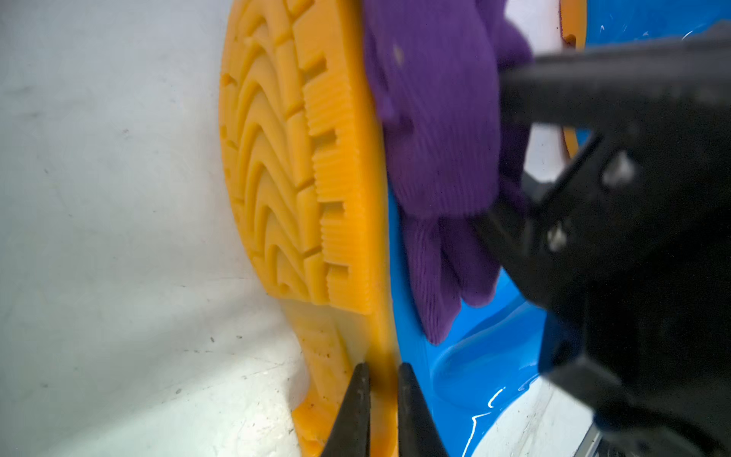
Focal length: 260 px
### What's the 3D distance the point at 157,400 to the point at 431,405, in centimeters?
14

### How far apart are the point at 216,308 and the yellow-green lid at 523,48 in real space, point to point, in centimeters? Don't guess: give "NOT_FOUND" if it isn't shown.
NOT_FOUND

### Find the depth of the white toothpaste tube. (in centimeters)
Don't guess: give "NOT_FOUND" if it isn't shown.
NOT_FOUND

### i need the depth for the purple cloth
(in centimeters)
Don't guess: give "NOT_FOUND" if it isn't shown.
6

